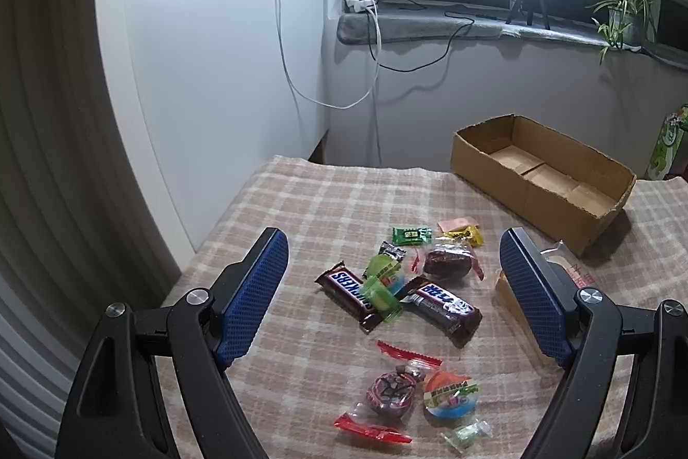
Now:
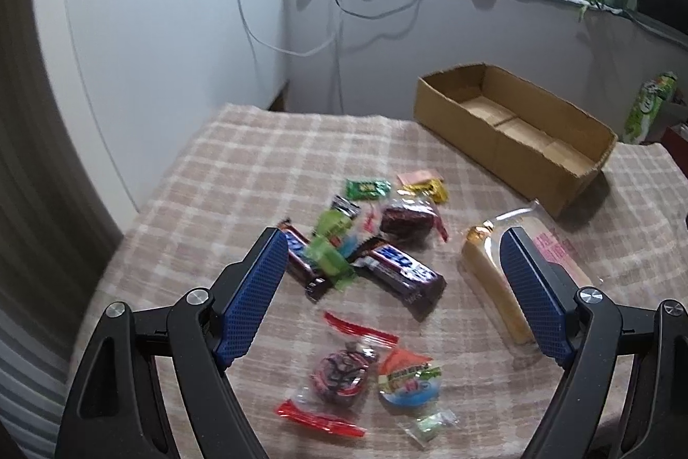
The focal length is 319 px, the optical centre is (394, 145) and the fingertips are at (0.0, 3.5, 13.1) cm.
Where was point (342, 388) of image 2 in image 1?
[394, 402]
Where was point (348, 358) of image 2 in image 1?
[399, 377]
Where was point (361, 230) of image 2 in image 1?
[408, 271]
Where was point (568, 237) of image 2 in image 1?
[590, 272]
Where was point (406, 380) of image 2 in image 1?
[448, 395]
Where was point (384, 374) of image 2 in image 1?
[428, 391]
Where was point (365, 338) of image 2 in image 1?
[413, 362]
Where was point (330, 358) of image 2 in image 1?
[382, 378]
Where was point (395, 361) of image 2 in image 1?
[438, 380]
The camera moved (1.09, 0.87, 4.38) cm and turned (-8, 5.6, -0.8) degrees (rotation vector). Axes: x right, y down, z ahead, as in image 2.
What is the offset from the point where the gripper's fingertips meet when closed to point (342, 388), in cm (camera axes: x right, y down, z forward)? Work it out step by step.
Same point in image 1: (394, 402)
Lens distortion: too large to triangulate
Estimated depth ≈ 14.7 cm
Right of the camera ≈ -3.1 cm
Down from the camera ≈ 14.5 cm
Offset = (right, down, depth) - fingertips = (-3.1, 14.5, 14.7) - (0.0, 3.5, 13.1) = (-3.1, 11.0, 1.6) cm
Would the fingertips close on that exact spot? no
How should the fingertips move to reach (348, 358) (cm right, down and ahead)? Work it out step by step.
Same point in image 1: (399, 377)
Lens distortion: too large to triangulate
Estimated depth ≈ 16.9 cm
Right of the camera ≈ -2.9 cm
Down from the camera ≈ 13.6 cm
Offset = (right, down, depth) - fingertips = (-2.9, 13.6, 16.9) - (0.0, 3.5, 13.1) = (-2.9, 10.1, 3.8) cm
Would the fingertips close on that exact spot? no
